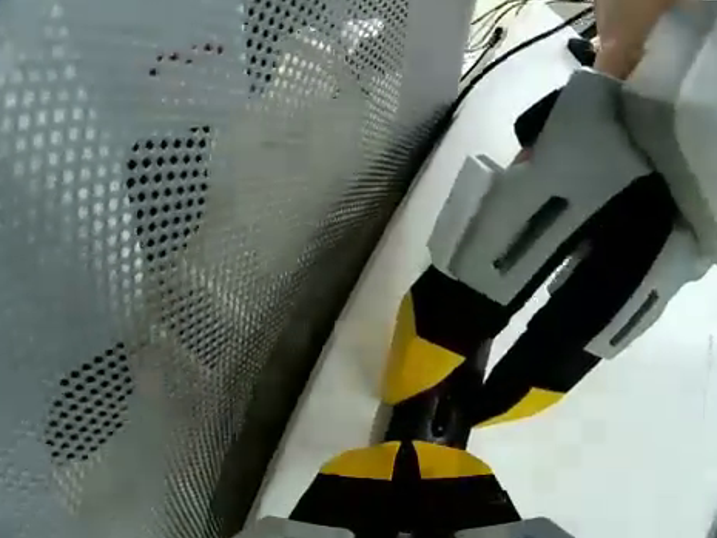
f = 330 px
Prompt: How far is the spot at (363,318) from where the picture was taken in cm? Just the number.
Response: 14.4

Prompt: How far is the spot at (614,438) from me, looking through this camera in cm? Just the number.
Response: 16.9

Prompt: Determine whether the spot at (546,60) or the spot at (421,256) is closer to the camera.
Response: spot at (421,256)

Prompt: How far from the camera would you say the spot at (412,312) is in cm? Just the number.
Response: 8.8

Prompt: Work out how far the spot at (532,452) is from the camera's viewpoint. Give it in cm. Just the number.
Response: 14.8

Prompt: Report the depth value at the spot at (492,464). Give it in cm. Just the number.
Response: 14.0

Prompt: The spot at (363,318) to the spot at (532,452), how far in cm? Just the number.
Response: 12.9

